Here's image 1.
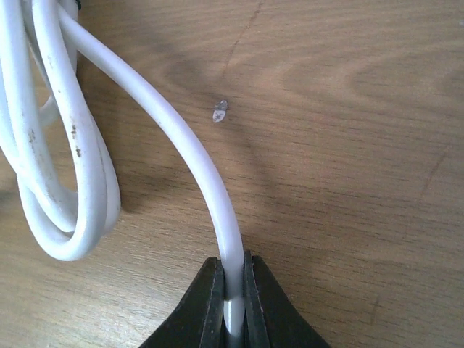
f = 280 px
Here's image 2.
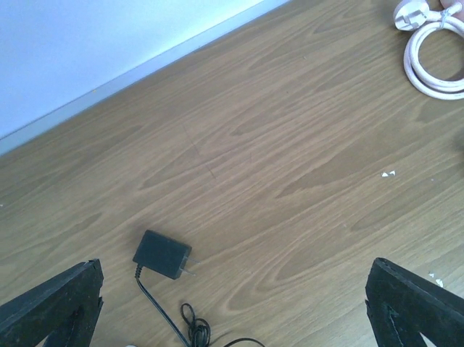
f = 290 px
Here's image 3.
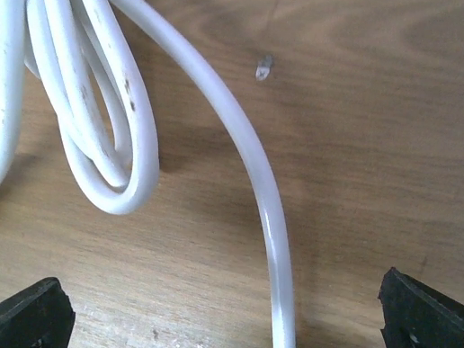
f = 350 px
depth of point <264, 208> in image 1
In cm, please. around 9.8 cm
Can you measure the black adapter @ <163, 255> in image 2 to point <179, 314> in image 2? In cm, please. around 6.8 cm
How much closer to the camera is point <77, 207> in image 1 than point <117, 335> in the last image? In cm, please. 5.3 cm
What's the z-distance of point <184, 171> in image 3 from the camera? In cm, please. around 13.1 cm
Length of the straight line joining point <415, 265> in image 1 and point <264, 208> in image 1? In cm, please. around 4.9 cm
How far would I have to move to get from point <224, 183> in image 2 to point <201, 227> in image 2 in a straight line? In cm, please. around 5.6 cm
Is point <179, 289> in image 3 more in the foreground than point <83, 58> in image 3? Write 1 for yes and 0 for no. 0
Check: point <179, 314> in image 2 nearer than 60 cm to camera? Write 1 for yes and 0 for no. 1
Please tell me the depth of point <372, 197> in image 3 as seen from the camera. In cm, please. around 11.4 cm
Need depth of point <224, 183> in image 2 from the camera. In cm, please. around 32.9 cm
